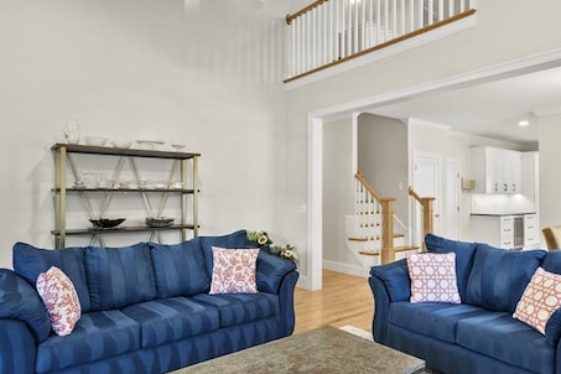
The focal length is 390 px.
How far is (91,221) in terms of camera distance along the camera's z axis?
430cm

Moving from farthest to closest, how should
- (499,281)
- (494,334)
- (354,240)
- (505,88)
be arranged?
1. (354,240)
2. (505,88)
3. (499,281)
4. (494,334)

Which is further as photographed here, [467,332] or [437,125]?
[437,125]

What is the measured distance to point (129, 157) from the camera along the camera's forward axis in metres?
4.61

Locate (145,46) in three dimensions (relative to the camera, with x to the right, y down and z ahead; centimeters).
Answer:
(-162, -169, 475)

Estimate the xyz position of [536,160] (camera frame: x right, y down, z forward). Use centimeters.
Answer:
(677, -70, 1000)

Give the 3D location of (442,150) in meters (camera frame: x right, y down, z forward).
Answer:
(3.36, -0.75, 7.90)

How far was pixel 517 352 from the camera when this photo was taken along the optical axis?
88.5 inches

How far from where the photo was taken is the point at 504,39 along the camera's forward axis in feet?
10.7

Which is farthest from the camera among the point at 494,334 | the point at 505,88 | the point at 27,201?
the point at 505,88

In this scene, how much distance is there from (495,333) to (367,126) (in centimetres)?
610

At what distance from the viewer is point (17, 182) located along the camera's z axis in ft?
13.0

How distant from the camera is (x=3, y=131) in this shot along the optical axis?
3893mm

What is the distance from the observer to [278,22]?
597 cm

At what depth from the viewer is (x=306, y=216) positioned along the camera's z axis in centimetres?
554

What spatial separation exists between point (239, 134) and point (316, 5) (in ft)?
6.97

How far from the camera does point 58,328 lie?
97.1 inches

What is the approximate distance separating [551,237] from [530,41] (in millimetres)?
2389

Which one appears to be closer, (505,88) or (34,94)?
(34,94)

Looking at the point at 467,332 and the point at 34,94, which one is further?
the point at 34,94

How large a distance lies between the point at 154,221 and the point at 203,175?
3.11 ft

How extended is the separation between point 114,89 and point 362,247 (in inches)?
167

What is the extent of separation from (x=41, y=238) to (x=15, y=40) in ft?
6.55
